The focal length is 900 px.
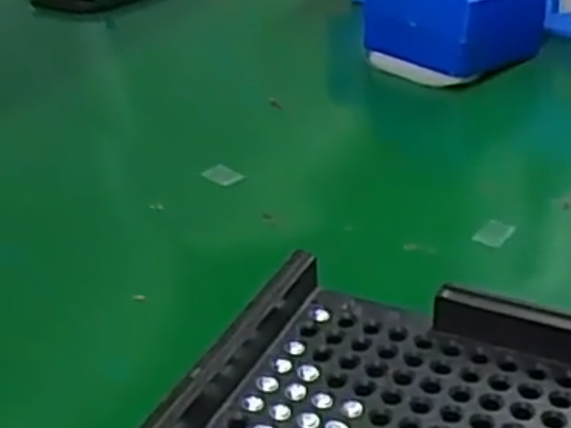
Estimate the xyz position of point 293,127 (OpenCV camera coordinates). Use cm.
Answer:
(0.4, -4.1, 42.4)

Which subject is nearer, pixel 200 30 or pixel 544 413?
pixel 544 413

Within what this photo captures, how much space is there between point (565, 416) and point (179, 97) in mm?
315

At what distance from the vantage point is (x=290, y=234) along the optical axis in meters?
0.445

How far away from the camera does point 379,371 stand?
17.8 centimetres

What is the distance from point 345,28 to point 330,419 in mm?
272

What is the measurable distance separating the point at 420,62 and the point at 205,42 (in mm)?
129

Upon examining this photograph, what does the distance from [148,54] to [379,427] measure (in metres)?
0.308

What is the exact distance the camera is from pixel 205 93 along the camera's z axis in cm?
43.8

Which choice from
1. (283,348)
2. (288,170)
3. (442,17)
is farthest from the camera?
(288,170)

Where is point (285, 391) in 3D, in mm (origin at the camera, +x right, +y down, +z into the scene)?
(0, 35, 176)

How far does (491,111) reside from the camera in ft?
1.272

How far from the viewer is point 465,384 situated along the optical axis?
173 millimetres

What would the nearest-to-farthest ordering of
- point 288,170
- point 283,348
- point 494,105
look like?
point 283,348, point 494,105, point 288,170

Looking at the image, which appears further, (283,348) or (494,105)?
(494,105)

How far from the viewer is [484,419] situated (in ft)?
0.540

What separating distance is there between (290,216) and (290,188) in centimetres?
1.4

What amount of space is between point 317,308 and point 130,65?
0.279m

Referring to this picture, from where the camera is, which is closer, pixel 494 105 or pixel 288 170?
pixel 494 105

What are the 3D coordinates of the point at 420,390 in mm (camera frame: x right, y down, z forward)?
(26, 34, 173)

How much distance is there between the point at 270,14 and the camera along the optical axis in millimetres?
413

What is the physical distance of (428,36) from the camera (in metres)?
0.325

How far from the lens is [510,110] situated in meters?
0.384
